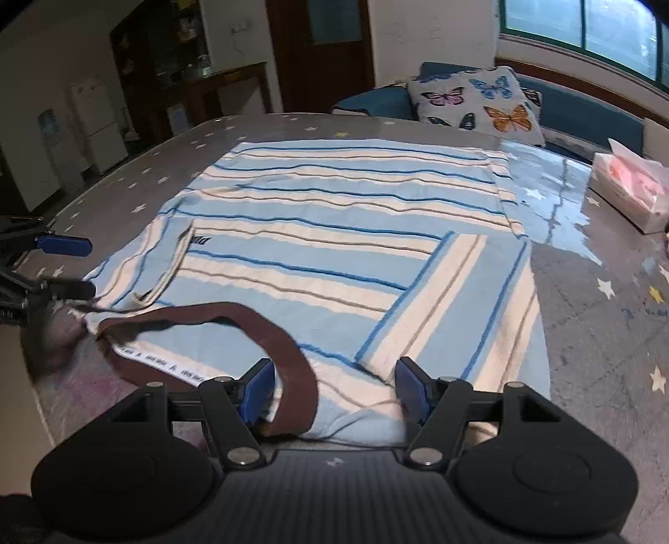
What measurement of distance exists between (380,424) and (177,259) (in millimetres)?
231

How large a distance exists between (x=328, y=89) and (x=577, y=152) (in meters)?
1.93

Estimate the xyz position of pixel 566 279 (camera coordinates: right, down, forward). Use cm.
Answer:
(19.6, -1.0, 20.9)

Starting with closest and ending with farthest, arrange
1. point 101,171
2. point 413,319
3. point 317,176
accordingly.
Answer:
point 413,319 → point 317,176 → point 101,171

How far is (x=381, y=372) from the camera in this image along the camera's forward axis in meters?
0.16

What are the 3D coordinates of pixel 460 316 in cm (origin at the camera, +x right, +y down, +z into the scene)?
(7.7, 1.6, 17.9)

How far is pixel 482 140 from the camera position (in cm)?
44.8

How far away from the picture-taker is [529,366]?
5.81 inches

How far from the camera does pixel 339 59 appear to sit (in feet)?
6.44

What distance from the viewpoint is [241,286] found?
234mm

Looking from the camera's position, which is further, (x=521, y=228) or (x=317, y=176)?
(x=317, y=176)

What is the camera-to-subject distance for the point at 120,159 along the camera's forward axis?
331.5cm

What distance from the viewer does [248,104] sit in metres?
2.46

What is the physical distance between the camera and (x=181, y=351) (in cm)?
19.0

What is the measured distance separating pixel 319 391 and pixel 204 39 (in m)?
3.44

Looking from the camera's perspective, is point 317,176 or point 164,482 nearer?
point 164,482

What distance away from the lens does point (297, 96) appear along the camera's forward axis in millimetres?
2300

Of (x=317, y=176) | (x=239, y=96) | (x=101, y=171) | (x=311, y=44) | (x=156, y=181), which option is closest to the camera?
(x=317, y=176)

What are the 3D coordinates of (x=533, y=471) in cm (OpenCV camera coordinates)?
(3.9, 3.5, 4.4)

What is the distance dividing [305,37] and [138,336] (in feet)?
9.22

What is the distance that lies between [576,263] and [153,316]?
0.36 meters

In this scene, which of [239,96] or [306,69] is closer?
[306,69]

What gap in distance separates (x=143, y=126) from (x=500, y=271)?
16.459 ft
